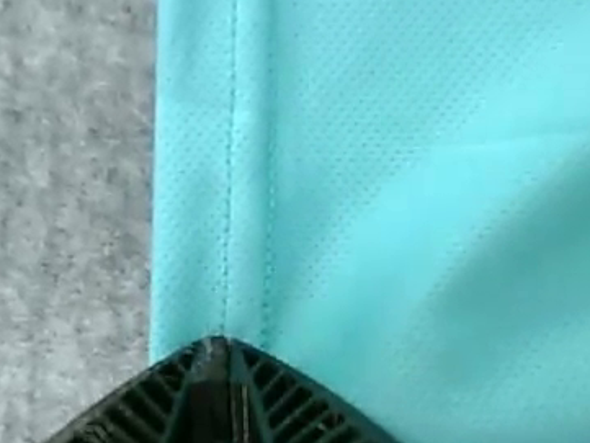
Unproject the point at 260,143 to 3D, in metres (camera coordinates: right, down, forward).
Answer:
(-0.006, -0.013, 0.125)

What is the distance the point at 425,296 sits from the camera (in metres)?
0.122

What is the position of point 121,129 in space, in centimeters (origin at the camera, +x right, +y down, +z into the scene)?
(-3.1, -1.7, 13.3)

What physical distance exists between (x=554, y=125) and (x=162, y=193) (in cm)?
6.5

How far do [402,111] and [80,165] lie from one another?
0.058 m

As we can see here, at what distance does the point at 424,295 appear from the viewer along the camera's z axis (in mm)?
122

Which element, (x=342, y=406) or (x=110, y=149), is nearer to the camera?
(x=342, y=406)

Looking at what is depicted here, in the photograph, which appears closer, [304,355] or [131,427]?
[131,427]

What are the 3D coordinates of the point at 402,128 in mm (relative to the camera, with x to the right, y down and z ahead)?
(18, -15, 124)

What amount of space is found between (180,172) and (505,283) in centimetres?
5.6

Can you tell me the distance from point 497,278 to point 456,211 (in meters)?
0.013

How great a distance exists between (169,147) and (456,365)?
0.060 meters

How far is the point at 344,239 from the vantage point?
0.411 feet

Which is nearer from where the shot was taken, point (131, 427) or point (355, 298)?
point (131, 427)

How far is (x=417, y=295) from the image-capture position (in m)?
0.123

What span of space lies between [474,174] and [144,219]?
58 millimetres

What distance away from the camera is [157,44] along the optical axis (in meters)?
0.130

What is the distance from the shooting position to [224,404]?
0.374ft

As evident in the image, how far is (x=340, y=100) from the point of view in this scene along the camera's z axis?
0.411ft

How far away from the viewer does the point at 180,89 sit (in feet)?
0.415

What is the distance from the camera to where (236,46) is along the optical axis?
12.5cm
